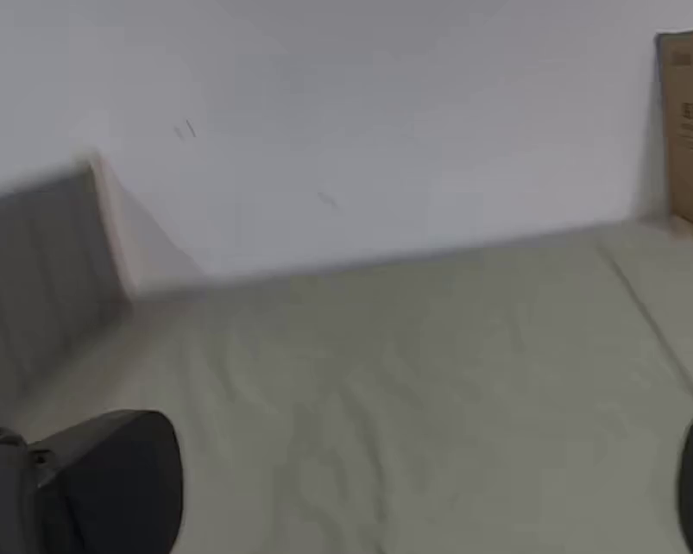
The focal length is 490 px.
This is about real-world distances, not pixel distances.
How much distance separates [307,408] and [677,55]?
1.156 meters

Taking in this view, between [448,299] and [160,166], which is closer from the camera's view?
[448,299]

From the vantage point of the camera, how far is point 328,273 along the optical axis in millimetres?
1253

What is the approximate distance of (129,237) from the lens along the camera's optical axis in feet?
4.145

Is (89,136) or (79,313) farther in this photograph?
(89,136)

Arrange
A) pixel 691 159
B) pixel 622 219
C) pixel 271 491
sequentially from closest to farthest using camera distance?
1. pixel 271 491
2. pixel 691 159
3. pixel 622 219

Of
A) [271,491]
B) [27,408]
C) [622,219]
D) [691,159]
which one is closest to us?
[271,491]

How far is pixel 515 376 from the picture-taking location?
69.9 centimetres

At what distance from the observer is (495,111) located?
1.098 m

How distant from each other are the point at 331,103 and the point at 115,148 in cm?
59.1

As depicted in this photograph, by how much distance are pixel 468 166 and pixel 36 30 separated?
49.31 inches

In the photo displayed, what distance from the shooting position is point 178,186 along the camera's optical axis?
1.209 meters

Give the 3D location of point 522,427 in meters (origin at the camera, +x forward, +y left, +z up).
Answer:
(0.583, -0.215, -0.198)

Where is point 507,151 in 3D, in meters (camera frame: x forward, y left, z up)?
(1.127, -0.393, 0.304)

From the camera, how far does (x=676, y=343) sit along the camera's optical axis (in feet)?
2.085

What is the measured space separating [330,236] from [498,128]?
49.6cm

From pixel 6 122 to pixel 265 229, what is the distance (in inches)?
33.77

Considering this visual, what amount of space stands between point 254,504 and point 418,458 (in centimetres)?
20.6

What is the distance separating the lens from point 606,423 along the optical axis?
0.538m

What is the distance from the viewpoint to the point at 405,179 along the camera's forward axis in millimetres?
1164

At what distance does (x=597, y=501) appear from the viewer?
1.415ft

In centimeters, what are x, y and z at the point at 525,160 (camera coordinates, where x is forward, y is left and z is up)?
(113.0, -43.9, 28.5)

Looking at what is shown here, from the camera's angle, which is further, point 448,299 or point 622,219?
point 622,219
